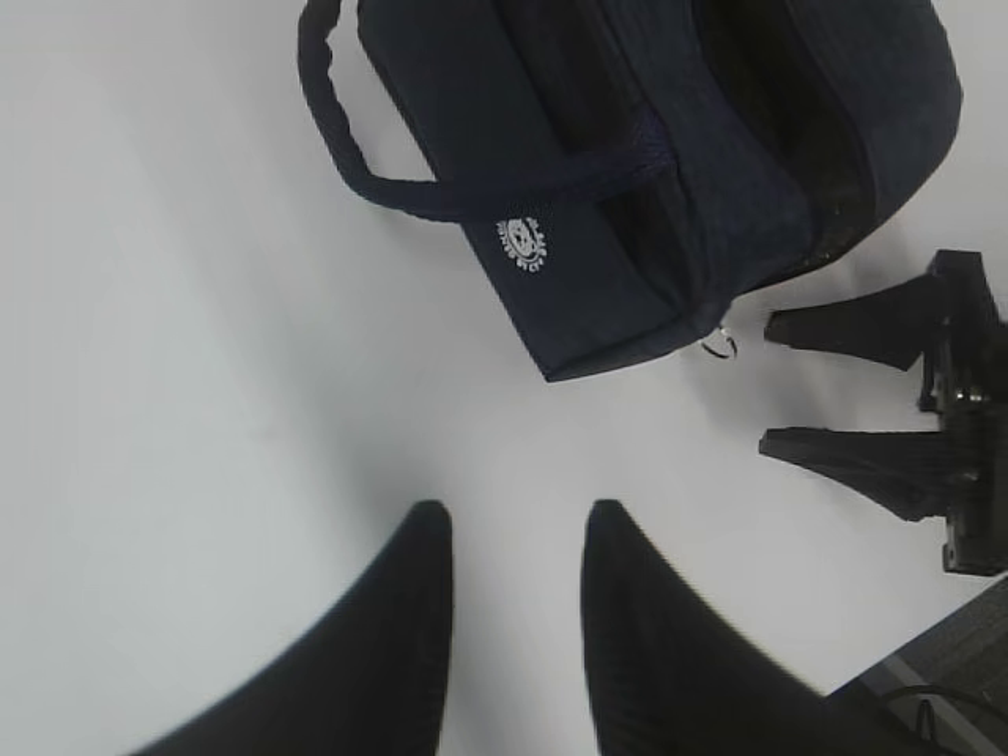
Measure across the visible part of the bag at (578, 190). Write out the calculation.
Actual size ≈ 20.0 cm
Edges: (355, 190), (915, 190)
Size in pixels = 915 − 355 = 560 px
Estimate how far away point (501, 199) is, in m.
0.25
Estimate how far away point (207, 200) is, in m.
0.39
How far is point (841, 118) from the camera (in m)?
0.28
